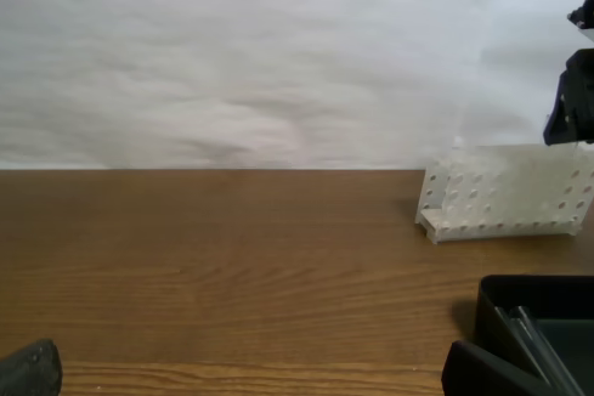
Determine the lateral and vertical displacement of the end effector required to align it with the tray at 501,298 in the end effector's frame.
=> Right 201 mm, down 134 mm.
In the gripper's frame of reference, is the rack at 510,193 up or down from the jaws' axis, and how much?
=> Down 90 mm.
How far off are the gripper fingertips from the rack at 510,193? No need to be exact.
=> 438 mm.
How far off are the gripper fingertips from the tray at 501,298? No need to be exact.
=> 321 mm.
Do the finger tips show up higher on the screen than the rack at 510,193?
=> No.
